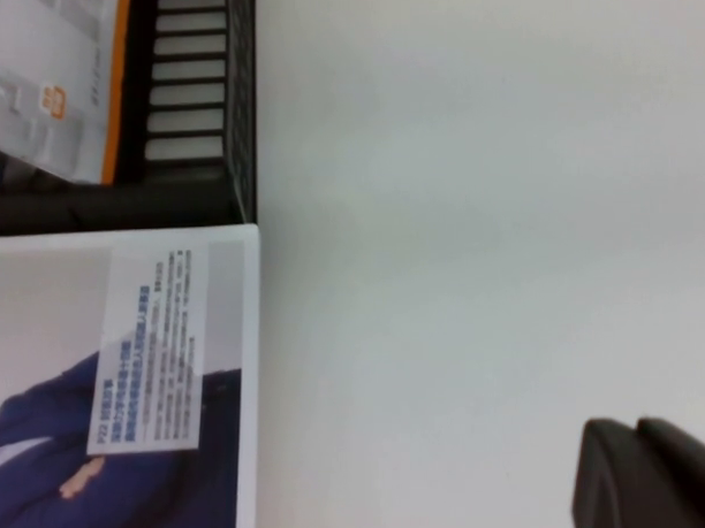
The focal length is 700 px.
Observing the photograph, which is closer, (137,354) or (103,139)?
(137,354)

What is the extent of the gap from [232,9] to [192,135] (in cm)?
9.0

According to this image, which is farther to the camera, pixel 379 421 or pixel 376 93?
pixel 376 93

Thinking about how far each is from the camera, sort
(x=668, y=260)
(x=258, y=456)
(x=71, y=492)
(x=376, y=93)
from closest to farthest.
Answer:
1. (x=71, y=492)
2. (x=258, y=456)
3. (x=668, y=260)
4. (x=376, y=93)

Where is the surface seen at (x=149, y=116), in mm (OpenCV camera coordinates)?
(-140, -101, 487)

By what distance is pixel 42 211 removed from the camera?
359mm

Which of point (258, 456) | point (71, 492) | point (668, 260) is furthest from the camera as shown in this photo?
point (668, 260)

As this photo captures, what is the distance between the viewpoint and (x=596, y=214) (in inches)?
17.77

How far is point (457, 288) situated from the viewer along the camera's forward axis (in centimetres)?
42.7

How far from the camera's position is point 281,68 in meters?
0.51

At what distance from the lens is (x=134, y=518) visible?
0.30m

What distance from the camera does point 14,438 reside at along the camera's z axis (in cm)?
32.1

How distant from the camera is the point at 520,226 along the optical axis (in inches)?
17.62

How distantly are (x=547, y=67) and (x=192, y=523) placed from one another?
0.39 metres

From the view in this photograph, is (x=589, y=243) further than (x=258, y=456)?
Yes

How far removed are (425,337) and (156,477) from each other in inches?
6.79

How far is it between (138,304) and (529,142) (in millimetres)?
280

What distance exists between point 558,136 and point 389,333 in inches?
7.37

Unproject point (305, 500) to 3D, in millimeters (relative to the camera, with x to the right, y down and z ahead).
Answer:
(-25, 126, 367)

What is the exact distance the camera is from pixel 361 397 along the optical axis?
0.39m

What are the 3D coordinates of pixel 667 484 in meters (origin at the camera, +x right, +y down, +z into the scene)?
(0.041, 0.029, 0.091)

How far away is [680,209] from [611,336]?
10.5 centimetres

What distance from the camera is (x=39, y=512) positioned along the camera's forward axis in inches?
12.00
